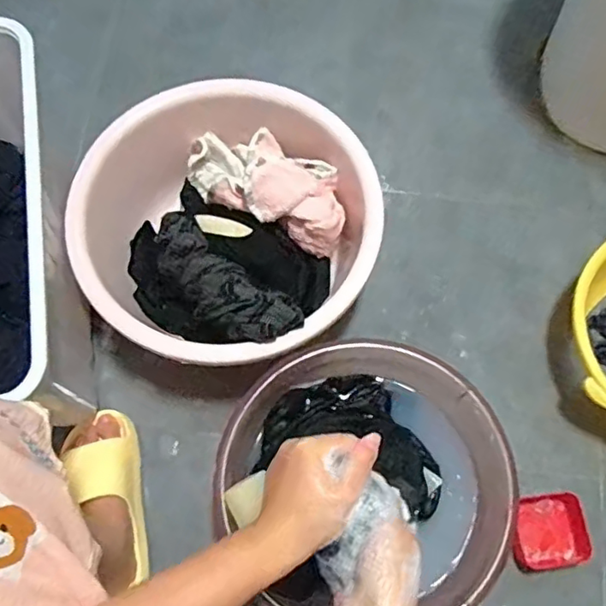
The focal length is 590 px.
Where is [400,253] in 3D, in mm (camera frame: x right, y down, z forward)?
(143, -69, 875)

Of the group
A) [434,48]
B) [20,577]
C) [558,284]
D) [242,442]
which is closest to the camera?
[20,577]

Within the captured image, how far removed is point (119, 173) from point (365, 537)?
0.584m

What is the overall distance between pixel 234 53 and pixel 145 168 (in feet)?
1.076

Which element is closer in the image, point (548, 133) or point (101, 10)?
point (548, 133)

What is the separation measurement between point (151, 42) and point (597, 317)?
32.23 inches

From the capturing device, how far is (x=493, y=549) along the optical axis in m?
0.640

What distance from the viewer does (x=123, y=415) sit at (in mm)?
784

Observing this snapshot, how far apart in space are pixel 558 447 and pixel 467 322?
0.207 meters

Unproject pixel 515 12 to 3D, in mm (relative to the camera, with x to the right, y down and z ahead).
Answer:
(339, -458, 981)

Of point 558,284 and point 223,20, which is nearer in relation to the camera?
point 558,284

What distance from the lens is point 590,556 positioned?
28.13 inches

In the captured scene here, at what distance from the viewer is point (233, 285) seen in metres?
0.721

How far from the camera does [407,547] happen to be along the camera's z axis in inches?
16.06

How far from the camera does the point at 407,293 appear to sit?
2.829ft

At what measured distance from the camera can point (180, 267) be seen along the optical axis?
0.761m

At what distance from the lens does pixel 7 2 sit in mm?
1103

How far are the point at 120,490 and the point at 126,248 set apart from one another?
33.0cm

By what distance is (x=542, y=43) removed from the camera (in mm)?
961

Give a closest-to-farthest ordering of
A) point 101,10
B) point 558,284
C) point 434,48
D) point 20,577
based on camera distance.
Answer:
point 20,577 → point 558,284 → point 434,48 → point 101,10

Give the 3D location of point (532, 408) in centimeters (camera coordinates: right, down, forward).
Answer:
(31.0, 14.4, 78.8)

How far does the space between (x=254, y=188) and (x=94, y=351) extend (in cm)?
30.1

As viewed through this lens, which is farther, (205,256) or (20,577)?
(205,256)
